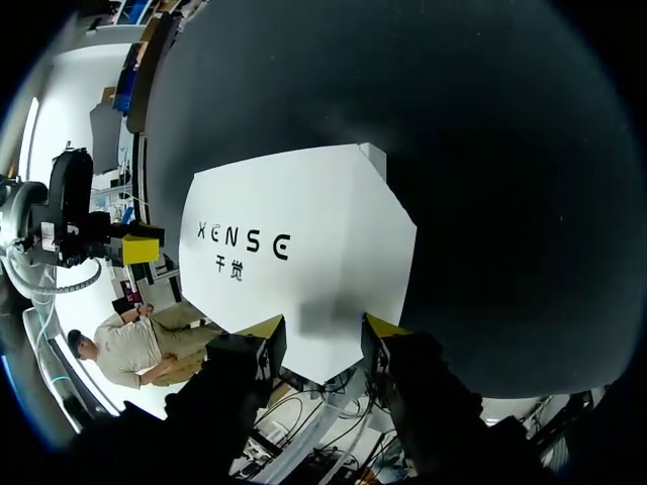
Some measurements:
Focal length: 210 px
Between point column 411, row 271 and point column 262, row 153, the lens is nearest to point column 411, row 271.
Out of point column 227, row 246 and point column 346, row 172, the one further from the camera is point column 227, row 246.
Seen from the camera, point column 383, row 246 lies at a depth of 12.2 cm.
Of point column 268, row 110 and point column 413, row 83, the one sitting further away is point column 268, row 110.
